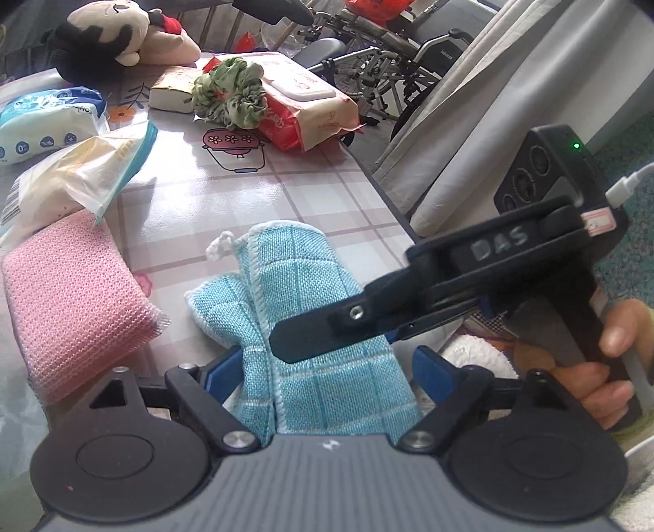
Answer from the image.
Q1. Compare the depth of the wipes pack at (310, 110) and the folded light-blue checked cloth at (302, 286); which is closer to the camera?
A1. the folded light-blue checked cloth

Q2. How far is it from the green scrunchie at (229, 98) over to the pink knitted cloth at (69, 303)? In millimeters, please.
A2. 251 mm

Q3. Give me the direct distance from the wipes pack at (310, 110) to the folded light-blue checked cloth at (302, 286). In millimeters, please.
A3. 215 mm

